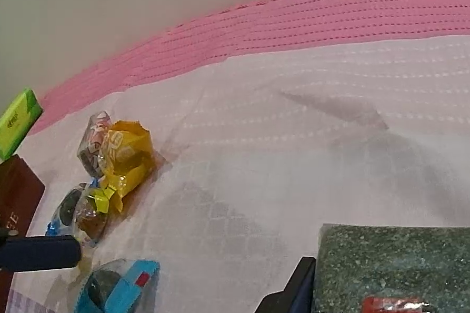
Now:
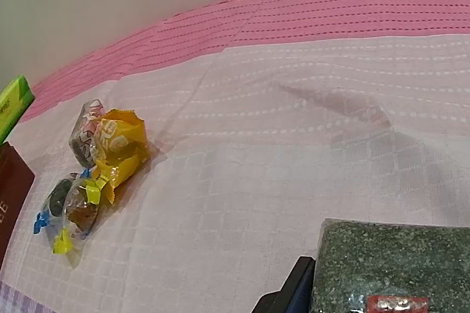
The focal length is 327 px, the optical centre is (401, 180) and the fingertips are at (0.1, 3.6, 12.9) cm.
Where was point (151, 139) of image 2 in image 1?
[157, 149]
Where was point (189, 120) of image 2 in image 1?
[193, 129]
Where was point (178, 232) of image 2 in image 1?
[184, 238]
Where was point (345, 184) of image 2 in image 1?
[344, 188]
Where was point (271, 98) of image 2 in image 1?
[272, 105]
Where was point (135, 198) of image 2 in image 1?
[142, 206]
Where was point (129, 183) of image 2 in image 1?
[136, 192]
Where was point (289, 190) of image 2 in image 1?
[290, 195]
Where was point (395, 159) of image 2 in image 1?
[391, 161]
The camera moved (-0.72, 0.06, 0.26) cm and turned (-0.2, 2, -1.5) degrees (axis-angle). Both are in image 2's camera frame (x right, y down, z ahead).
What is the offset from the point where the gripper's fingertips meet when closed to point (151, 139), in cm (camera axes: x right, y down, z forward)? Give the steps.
Match in image 1: (157, 149)
Lens distortion: too large to triangulate
Depth ≈ 18.9 cm
Right of the camera ≈ -18.7 cm
Down from the camera ≈ -3.1 cm
From the fingertips = (right, down, depth) - fingertips = (-18.7, -3.1, 18.9) - (0.1, 3.6, 12.9) = (-18.8, -6.7, 6.0) cm
Would the fingertips close on that exact spot? no
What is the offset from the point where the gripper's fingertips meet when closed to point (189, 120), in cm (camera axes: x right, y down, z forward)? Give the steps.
Match in image 1: (193, 129)
Lens distortion: too large to triangulate
Depth ≈ 19.9 cm
Right of the camera ≈ -15.6 cm
Down from the camera ≈ -4.4 cm
From the fingertips = (right, down, depth) - fingertips = (-15.6, -4.4, 19.9) - (0.1, 3.6, 12.9) = (-15.7, -8.0, 7.0) cm
Would the fingertips close on that exact spot? no
